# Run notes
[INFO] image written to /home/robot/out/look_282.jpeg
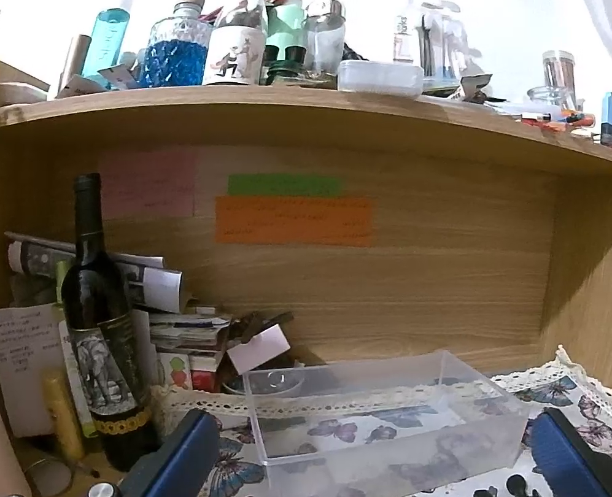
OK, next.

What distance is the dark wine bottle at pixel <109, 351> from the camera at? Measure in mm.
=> The depth is 297 mm.
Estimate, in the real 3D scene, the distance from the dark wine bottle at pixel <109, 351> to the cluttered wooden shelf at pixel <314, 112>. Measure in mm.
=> ~265 mm
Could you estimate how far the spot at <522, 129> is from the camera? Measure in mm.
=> 283 mm from the camera.
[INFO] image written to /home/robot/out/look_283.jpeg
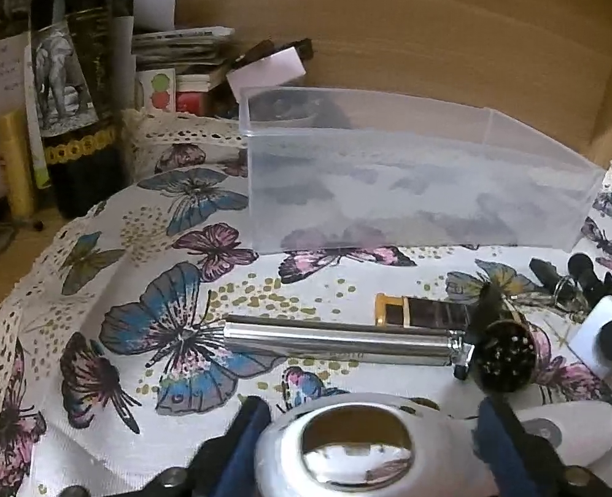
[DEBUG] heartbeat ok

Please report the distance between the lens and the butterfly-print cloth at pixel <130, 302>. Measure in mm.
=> About 175 mm from the camera.
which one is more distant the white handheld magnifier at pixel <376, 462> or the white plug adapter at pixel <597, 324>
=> The white plug adapter is the farther one.
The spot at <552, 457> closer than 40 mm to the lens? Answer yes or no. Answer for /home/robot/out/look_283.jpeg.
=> No
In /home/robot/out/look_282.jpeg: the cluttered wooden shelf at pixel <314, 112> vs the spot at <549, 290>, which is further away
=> The spot at <549, 290> is farther.
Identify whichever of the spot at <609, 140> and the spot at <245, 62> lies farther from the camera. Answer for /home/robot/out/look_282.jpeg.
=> That would be the spot at <609, 140>.
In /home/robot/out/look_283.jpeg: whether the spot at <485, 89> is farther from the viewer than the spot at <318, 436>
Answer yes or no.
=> Yes
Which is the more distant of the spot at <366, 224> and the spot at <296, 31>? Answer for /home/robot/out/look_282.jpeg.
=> The spot at <366, 224> is the farther one.
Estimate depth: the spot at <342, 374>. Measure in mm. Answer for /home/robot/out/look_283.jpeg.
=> The depth is 147 mm.
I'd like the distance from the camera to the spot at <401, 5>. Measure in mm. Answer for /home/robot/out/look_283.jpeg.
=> 359 mm from the camera.
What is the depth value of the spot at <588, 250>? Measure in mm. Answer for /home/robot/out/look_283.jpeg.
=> It's roughly 250 mm from the lens.
